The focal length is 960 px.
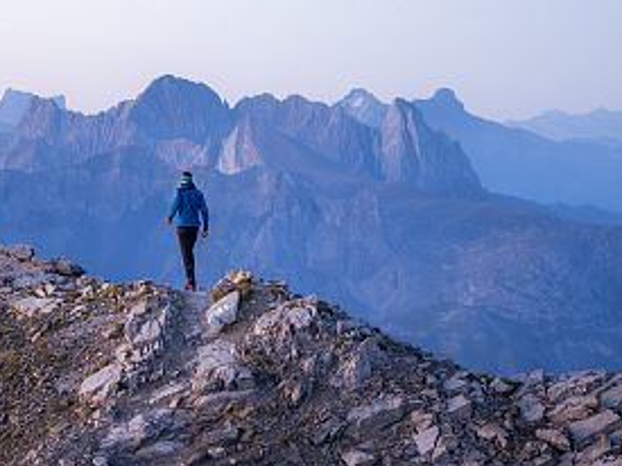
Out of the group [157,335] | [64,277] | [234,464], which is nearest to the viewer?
[234,464]

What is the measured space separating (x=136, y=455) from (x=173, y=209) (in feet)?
32.2

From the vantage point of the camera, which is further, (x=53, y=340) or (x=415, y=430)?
(x=53, y=340)

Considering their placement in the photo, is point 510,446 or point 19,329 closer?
point 510,446

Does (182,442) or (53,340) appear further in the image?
(53,340)

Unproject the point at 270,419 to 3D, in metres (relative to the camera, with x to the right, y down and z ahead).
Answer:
(-0.77, 3.49, 18.01)

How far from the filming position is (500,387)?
19.3m

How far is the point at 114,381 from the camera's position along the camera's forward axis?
750 inches

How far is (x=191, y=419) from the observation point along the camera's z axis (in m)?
18.1

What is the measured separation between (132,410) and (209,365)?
6.03 ft

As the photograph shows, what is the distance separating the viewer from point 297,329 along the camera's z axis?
1963cm

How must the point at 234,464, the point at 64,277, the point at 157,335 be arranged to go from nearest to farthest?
the point at 234,464, the point at 157,335, the point at 64,277

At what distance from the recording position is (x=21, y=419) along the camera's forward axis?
18.8 m

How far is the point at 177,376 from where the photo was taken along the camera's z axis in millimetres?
19335

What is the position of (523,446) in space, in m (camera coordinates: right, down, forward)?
(3.74, 3.80, 17.53)

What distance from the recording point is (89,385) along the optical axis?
19210 mm

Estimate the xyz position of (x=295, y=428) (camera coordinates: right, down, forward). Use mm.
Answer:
(-308, 3614, 17830)

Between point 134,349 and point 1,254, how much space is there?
40.2 feet

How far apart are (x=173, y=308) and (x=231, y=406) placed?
387 cm

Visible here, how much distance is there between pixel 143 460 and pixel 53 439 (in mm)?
1910

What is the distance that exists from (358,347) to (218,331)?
10.7 ft

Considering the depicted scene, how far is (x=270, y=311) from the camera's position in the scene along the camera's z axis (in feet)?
68.1

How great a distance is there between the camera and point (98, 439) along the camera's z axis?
1723cm
